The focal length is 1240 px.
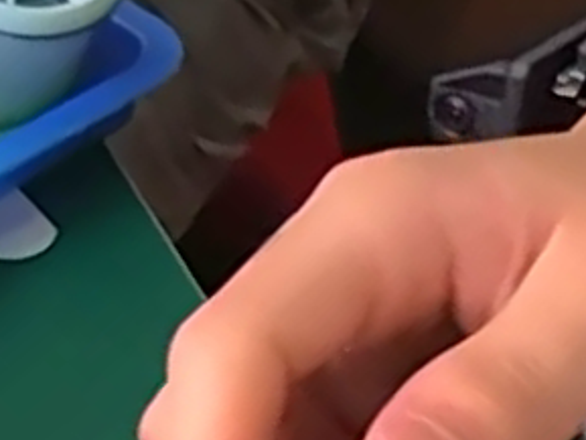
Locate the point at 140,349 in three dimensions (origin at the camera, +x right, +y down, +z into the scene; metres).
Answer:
(-0.036, 0.031, 0.295)

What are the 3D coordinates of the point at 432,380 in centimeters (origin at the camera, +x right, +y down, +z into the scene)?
(2.0, 2.4, 19.1)

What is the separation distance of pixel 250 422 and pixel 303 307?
21 mm

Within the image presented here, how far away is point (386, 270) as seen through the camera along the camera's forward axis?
201 mm

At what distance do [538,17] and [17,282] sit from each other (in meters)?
1.015

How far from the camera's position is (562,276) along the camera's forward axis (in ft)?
0.671

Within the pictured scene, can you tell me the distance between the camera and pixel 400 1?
3.785ft

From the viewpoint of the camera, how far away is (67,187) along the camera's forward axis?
331 mm

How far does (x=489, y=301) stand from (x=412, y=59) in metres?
0.980

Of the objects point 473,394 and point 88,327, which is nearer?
point 473,394

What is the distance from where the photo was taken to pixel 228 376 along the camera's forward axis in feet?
0.597

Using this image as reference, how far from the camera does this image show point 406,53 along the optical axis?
3.838 ft

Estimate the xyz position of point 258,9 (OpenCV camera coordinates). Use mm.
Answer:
(-22, -126, 755)

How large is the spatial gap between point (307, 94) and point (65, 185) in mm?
633

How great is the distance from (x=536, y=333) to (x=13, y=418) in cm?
13.2

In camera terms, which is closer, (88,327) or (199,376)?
(199,376)

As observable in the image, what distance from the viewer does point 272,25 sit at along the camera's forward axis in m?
0.764

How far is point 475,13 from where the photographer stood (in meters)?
1.214

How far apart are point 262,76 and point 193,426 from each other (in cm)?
60.0

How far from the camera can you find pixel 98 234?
322 millimetres
